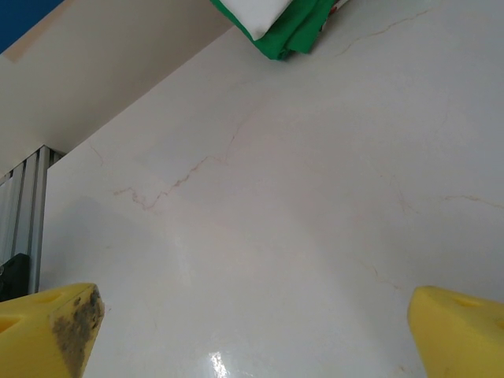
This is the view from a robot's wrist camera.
The limp green cloth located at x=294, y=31 lies ahead of the gripper tips, along the gripper axis, by 27cm.
The lateral and vertical move bringing the gripper in line with the limp green cloth is 4cm right and 7cm up.
